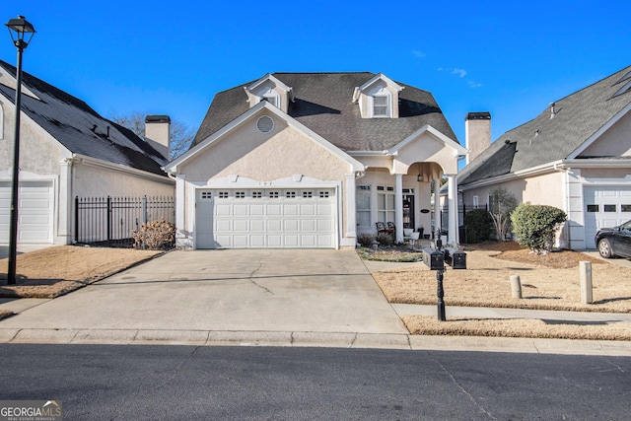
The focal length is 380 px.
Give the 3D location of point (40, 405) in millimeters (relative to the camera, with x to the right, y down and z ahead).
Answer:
(-2553, 1815, 3506)

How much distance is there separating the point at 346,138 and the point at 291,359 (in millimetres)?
12846

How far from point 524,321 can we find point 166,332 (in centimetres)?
555

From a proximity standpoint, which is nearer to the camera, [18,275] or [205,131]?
[18,275]

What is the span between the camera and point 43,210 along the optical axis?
45.6 ft

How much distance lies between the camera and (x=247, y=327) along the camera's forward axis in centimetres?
586

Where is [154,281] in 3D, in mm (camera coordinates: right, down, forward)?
(-3818, 1681, 8930)

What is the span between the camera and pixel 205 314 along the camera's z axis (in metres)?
6.53

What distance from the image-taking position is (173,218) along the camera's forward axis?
1767 cm

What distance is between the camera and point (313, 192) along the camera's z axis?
14.3m

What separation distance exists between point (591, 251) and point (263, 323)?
506 inches

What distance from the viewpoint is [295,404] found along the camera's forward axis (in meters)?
3.55

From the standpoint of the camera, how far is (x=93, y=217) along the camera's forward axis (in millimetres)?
14969

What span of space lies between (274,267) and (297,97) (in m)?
11.2

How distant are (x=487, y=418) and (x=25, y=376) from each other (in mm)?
4779

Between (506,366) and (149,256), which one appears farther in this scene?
(149,256)

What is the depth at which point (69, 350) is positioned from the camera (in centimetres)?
504

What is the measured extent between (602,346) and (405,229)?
468 inches

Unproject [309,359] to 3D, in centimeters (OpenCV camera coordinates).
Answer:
(-8, 187, 473)

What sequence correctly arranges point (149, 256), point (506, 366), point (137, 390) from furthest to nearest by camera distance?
1. point (149, 256)
2. point (506, 366)
3. point (137, 390)

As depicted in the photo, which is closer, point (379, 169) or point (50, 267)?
point (50, 267)

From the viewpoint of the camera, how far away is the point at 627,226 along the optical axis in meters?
11.8

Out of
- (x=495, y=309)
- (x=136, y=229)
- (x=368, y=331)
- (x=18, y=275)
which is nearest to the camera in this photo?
(x=368, y=331)
